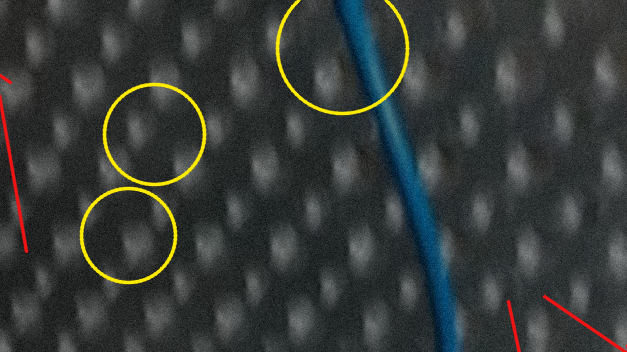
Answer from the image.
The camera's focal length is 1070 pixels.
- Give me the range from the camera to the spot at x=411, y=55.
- Approximately 0.223 metres.
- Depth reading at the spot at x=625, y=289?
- Roughly 0.223 metres from the viewpoint.
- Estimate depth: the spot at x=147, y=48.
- Roughly 0.248 metres.
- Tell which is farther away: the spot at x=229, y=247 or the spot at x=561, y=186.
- The spot at x=229, y=247.
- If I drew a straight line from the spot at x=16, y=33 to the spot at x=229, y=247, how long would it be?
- Estimated: 0.067 metres.
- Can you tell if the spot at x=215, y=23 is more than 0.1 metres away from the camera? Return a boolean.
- true
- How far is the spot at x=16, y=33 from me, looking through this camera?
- Close to 0.260 metres.
